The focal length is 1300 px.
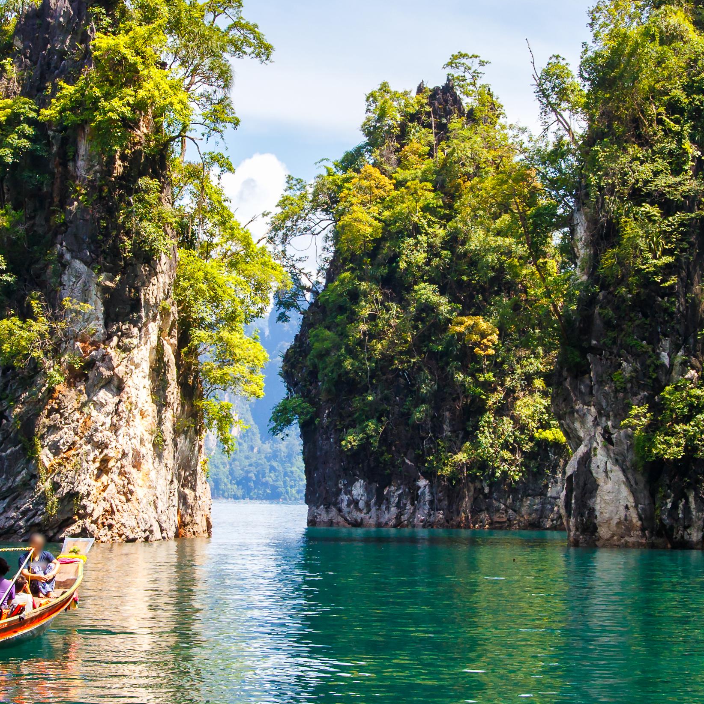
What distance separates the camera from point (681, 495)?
50.5m

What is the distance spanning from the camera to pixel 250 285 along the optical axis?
197 ft

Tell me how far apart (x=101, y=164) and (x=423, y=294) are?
28.8 metres

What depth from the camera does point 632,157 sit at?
165 ft

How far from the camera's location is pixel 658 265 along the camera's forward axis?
1969 inches

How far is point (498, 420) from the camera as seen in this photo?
247ft

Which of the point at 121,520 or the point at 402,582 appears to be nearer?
the point at 402,582

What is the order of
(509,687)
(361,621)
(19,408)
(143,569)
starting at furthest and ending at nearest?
(19,408), (143,569), (361,621), (509,687)

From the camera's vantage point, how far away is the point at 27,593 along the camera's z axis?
890 inches

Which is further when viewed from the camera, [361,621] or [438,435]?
[438,435]

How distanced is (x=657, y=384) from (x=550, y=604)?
23.9 metres

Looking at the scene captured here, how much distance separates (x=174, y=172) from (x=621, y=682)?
38.5 m

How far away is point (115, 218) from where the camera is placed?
1994 inches

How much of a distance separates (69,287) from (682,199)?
23556mm

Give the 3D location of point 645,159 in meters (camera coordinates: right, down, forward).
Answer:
(10.93, -7.22, 50.42)

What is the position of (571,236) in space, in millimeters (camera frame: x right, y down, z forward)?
(9097, -4827, 55778)

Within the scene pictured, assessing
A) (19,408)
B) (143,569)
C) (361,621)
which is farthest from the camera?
(19,408)

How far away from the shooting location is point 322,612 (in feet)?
90.5

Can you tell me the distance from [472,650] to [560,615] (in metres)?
5.78

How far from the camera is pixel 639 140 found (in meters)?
51.4

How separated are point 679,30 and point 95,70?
22172 mm

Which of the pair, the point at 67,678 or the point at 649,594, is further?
the point at 649,594

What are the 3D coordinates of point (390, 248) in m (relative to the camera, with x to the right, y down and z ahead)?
(2.28, -6.25, 79.70)
